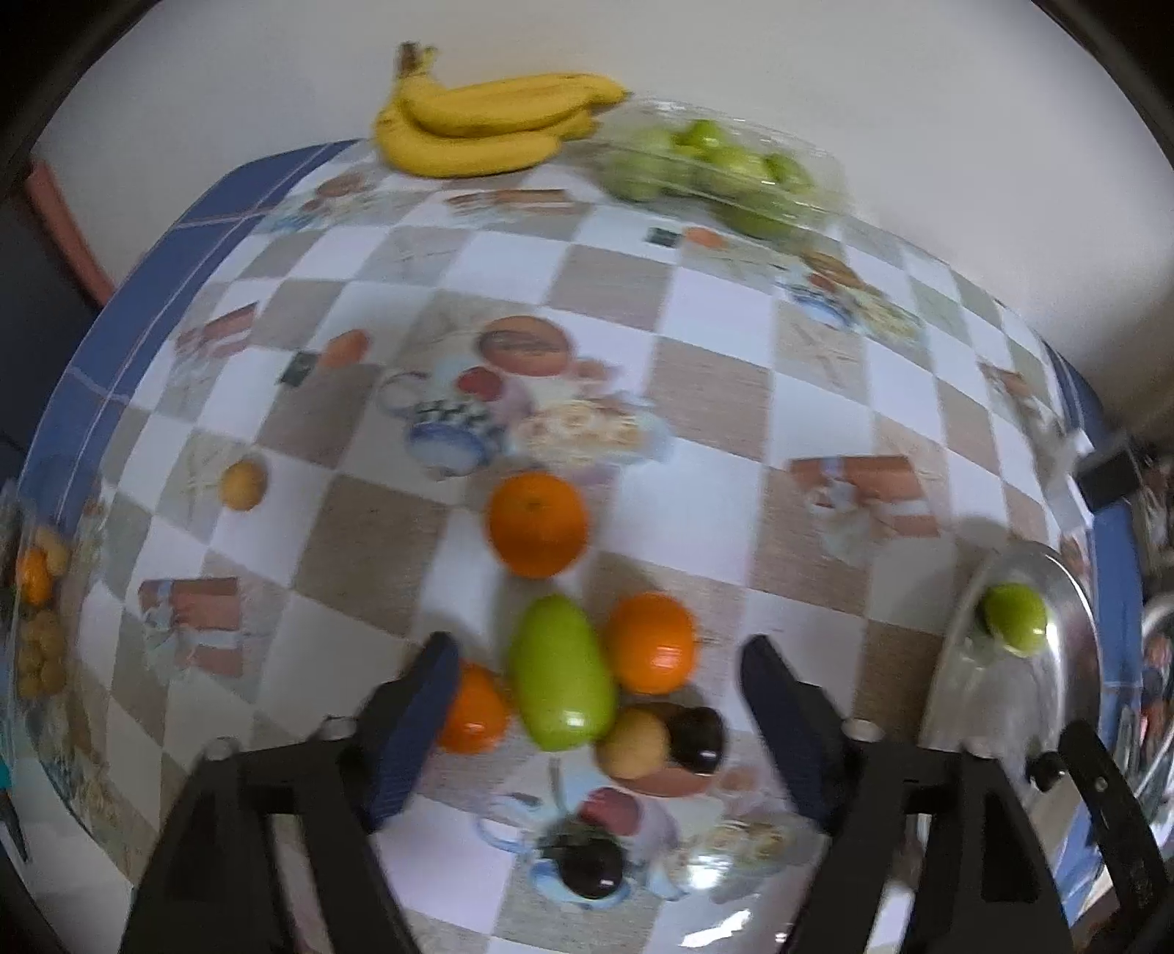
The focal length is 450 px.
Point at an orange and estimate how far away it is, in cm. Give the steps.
Position in the image: (651, 643)
Edge pixels: (607, 653), (698, 635)
Size in pixels = √((698 − 607)² + (653 − 635)²) = 93 px
Physical size ≈ 3.2 cm
Depth = focal length × physical size ÷ size in pixels = 450 × 3.2 ÷ 93 = 15.5 cm
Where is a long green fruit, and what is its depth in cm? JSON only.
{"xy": [562, 672], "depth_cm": 14.1}
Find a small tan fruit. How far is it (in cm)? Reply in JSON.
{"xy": [635, 742], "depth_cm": 14.5}
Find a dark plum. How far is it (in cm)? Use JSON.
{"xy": [698, 738], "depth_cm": 14.6}
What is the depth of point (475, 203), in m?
0.27
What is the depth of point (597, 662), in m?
0.15
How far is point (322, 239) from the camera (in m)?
0.25
